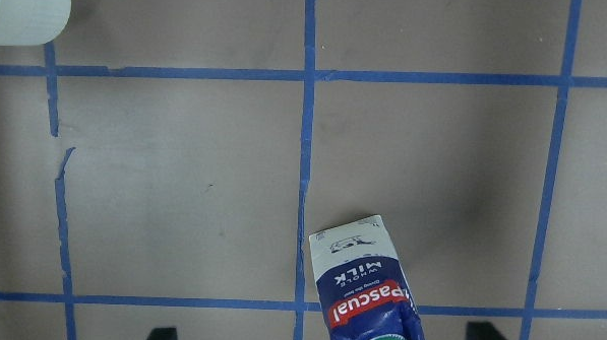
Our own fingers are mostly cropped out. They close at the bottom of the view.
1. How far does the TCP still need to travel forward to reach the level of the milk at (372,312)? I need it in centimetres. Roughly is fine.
14 centimetres
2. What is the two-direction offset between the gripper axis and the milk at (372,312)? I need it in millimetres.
Right 45 millimetres and down 53 millimetres
